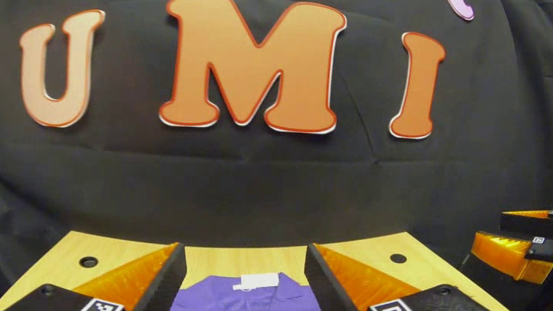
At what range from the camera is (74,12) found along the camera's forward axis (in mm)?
368

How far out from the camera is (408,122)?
0.583m

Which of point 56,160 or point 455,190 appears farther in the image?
point 455,190

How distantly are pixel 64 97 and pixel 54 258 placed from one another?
1.755ft

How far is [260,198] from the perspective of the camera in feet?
2.011

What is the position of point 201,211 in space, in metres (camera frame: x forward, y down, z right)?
(0.606, 0.167, -0.191)

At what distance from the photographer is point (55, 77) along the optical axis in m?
0.415

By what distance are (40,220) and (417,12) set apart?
1.405m

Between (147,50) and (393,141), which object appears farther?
(393,141)

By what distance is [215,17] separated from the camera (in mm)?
437

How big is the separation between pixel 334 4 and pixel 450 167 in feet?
2.138

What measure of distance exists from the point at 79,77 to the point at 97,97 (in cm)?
8.4

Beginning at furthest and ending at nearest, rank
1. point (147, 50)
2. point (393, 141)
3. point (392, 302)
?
point (393, 141), point (147, 50), point (392, 302)

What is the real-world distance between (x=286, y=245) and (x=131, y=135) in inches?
21.58

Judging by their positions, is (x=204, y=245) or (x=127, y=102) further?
(x=204, y=245)

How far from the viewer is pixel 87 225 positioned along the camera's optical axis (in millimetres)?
575

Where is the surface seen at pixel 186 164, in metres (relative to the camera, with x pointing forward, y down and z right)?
(0.551, 0.025, -0.210)

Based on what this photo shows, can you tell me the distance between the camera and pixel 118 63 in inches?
17.41

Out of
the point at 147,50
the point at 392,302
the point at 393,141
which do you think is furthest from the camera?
the point at 393,141

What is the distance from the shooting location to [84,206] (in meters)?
0.549

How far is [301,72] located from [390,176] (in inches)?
15.94

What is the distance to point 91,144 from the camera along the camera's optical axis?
49.3 centimetres

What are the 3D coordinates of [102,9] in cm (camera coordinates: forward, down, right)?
(38.7, -40.7, -40.7)
